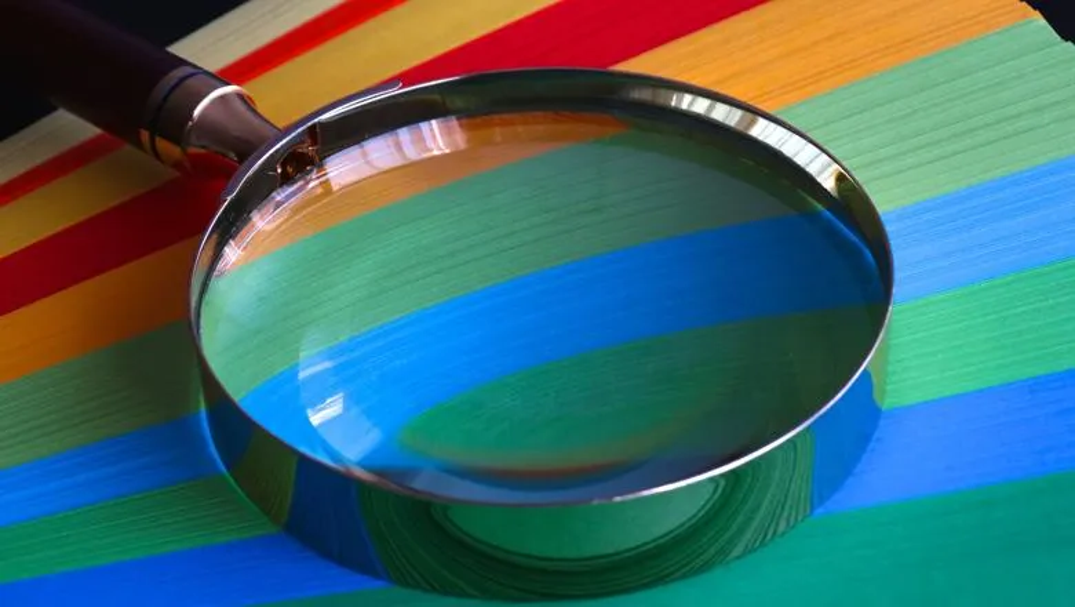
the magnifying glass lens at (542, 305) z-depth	24.2 centimetres
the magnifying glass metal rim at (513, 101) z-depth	26.1 centimetres
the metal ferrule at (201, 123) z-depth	25.3 centimetres
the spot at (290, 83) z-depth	28.6 centimetres
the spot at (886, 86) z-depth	26.4 centimetres
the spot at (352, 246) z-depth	25.3 centimetres
